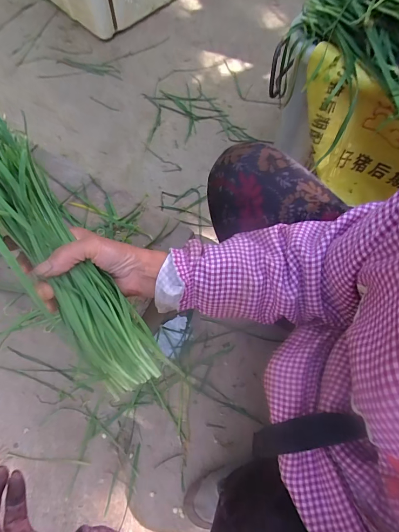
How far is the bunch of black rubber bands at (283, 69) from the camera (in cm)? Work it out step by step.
Endpoints: (288, 35), (276, 98)
Real span: about 12.5 cm
Span in pixels = sqrt((288 - 276)^2 + (98 - 35)^2) = 64 px
Focal length: about 310 px
Distance from the camera = focal length * real span / span in pixels = 310 * 12.5 / 64 = 60.5 cm
